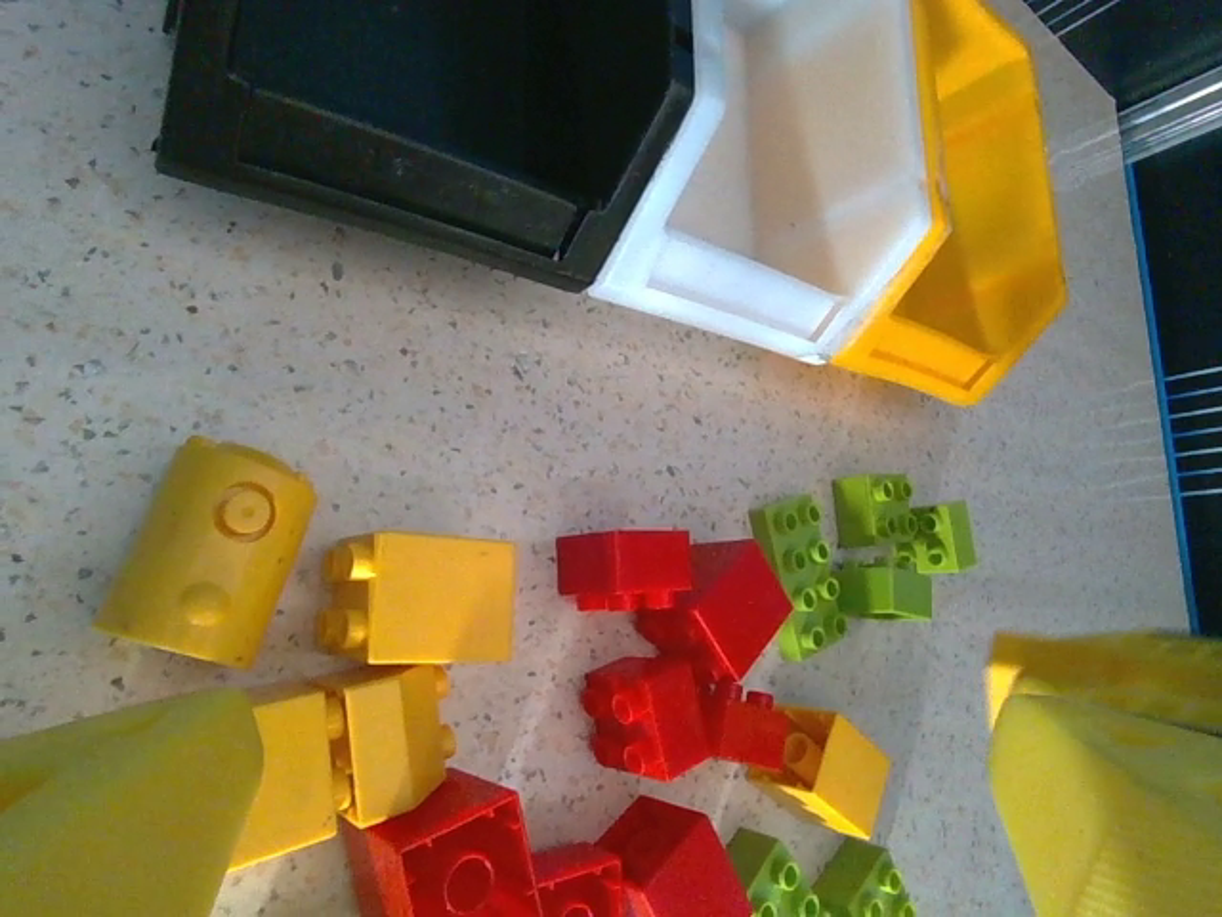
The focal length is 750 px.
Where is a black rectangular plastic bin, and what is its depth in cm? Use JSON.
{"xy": [493, 132], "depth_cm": 25.3}
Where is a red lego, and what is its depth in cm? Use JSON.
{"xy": [447, 858], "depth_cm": 16.9}
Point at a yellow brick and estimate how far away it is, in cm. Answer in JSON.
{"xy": [413, 597], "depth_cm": 18.2}
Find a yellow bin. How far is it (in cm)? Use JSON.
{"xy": [990, 291], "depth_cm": 37.0}
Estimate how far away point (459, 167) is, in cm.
19.6
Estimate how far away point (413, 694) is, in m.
0.18
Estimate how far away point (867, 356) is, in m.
0.31
